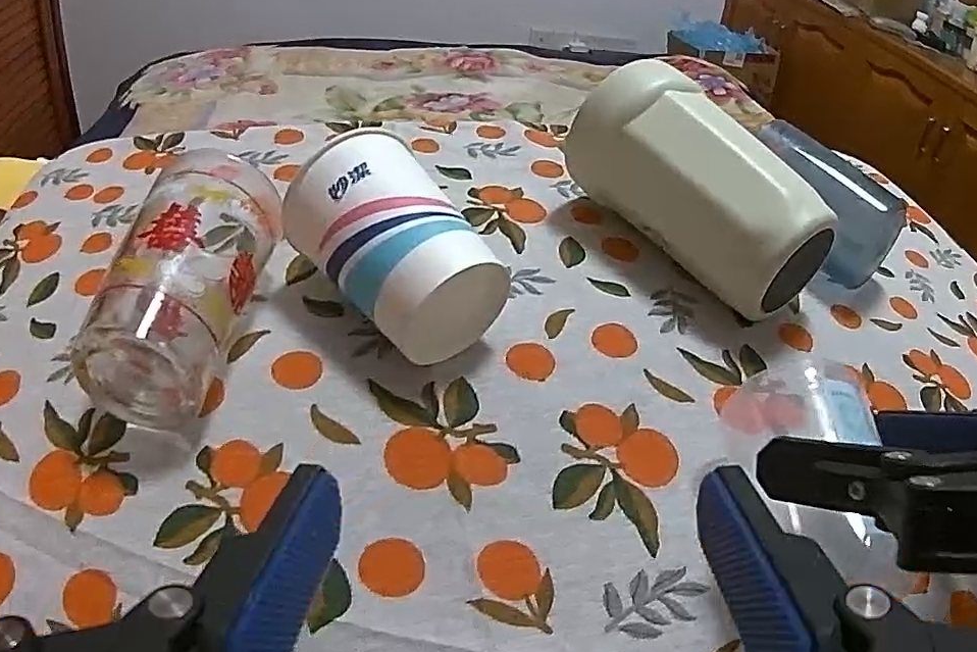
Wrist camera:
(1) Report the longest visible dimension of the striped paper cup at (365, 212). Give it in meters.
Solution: 0.101 meters
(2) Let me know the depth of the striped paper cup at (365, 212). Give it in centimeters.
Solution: 23.1 centimeters
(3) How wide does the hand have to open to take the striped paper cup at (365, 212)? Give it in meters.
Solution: 0.054 meters
